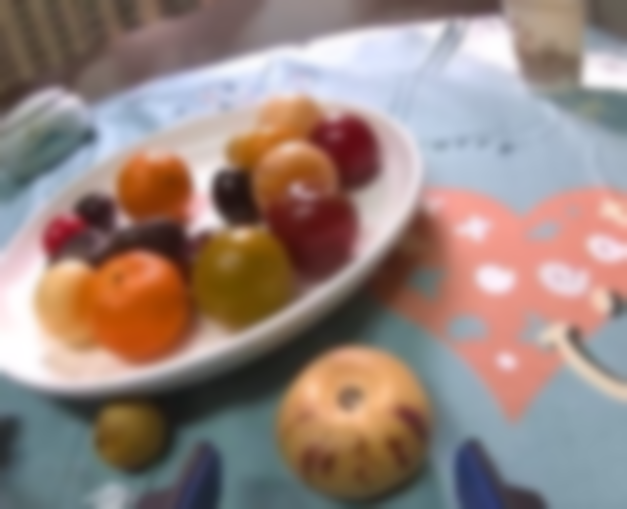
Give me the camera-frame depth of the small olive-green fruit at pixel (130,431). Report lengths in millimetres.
139
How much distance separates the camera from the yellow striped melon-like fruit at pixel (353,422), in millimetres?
113
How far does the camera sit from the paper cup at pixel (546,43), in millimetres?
292
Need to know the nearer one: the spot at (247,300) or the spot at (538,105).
spot at (247,300)
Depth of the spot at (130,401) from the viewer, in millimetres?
147
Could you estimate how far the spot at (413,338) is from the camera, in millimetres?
165
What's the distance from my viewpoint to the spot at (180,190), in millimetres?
254
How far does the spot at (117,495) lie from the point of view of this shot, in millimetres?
140
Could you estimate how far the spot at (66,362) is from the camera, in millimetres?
189
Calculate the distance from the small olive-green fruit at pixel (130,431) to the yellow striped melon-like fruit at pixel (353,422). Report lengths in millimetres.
80
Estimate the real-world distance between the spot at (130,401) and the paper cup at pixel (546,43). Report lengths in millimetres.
356
